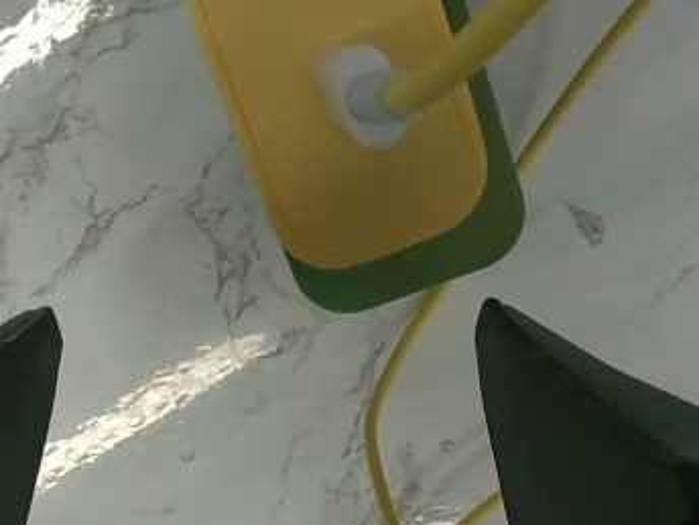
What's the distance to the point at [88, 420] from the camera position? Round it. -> Depth: 18 centimetres.
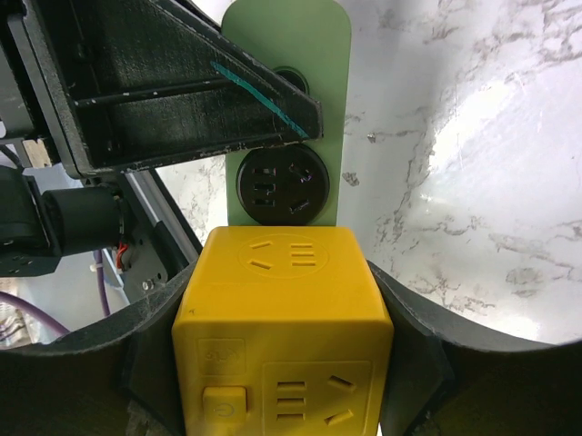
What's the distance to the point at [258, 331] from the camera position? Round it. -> Depth: 9 centimetres.
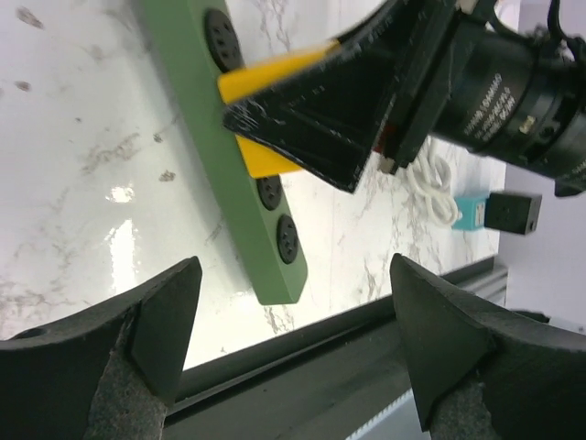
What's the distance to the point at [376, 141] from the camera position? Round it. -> Depth: 16 centimetres.
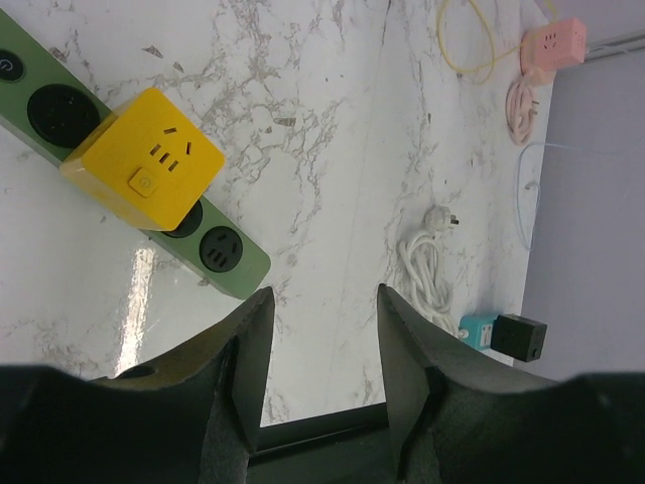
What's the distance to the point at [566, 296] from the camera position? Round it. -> Depth: 79 centimetres.
